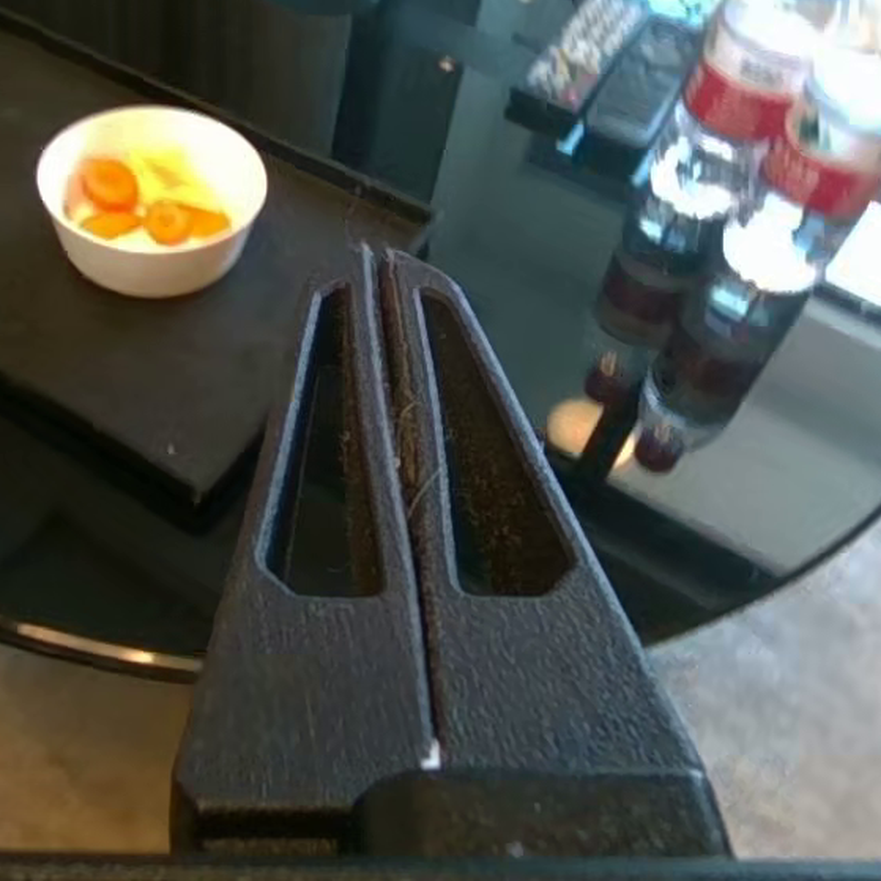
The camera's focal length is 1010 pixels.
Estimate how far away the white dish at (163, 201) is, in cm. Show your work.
Physical size ≈ 11.9 cm
Endpoints: (40, 201), (263, 201)
Size in pixels = 263 − 40 = 223 px
Distance = focal length × physical size ÷ size in pixels = 1010 × 11.9 ÷ 223 = 53.9 cm
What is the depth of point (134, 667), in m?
0.403
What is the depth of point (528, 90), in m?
0.697
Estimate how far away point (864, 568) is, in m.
0.980
